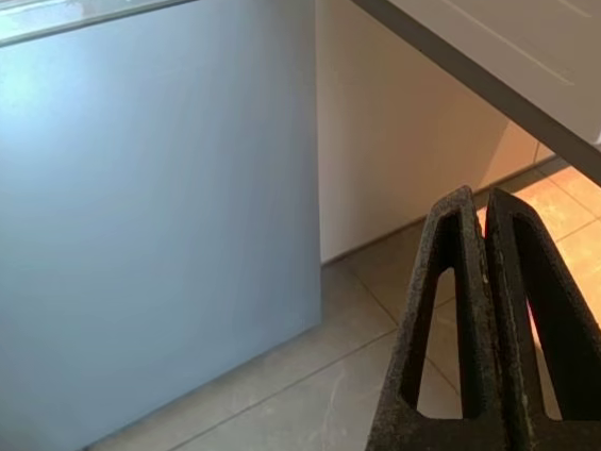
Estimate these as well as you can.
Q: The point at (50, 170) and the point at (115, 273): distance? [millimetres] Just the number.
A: 198
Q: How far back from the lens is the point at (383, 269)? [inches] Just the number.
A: 57.9
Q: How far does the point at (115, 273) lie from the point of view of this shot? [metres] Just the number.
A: 1.006
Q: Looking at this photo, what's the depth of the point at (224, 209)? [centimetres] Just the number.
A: 103.7
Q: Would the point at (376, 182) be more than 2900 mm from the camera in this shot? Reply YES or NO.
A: NO
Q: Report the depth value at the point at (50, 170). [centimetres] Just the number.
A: 86.1
